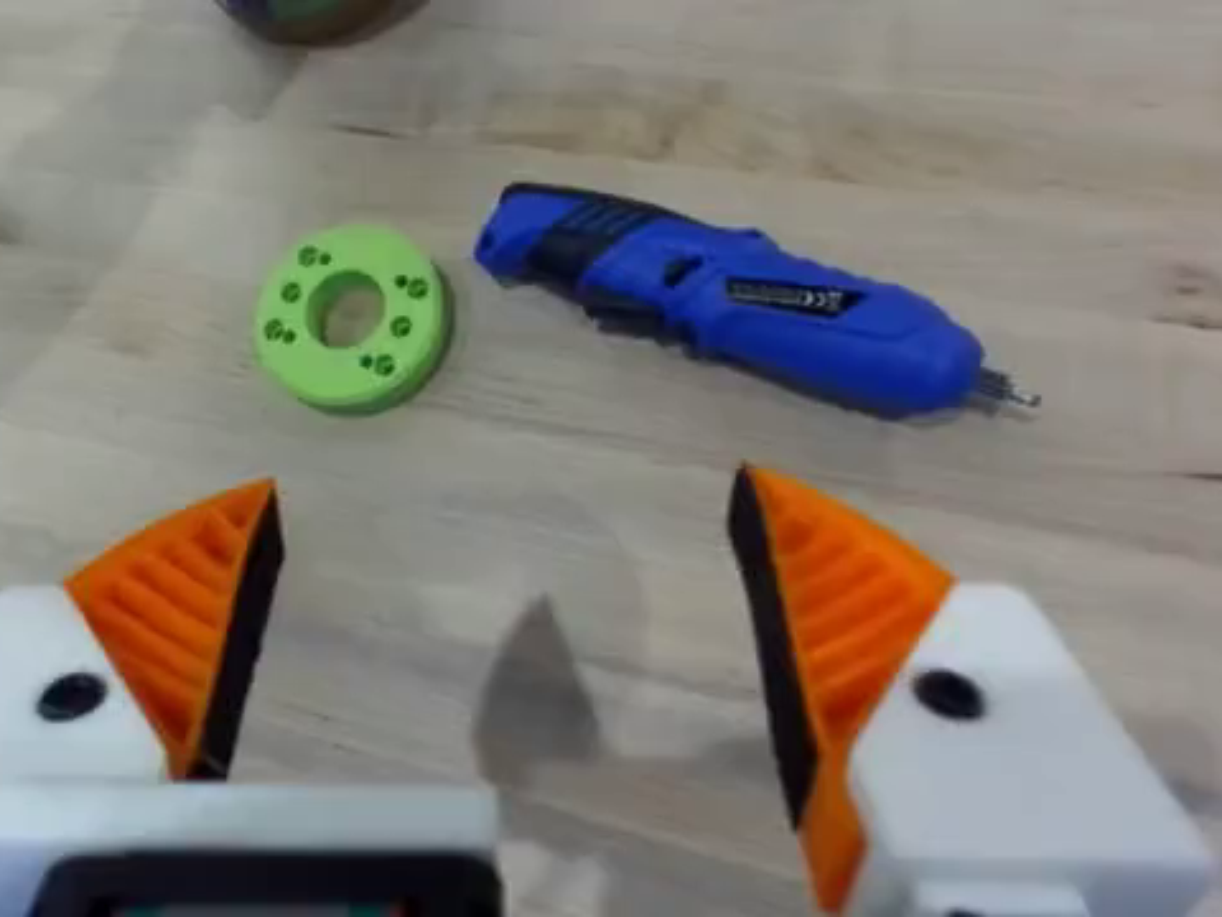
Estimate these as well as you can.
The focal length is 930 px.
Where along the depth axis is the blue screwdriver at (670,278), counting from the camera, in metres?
about 0.370 metres
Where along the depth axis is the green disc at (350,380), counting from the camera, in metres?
about 0.408 metres
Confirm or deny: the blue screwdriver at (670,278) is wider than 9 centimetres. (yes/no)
no
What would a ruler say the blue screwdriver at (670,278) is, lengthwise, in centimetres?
about 22.1 centimetres
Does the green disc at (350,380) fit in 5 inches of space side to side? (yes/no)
yes
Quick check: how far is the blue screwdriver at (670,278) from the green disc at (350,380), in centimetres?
about 14.3 centimetres
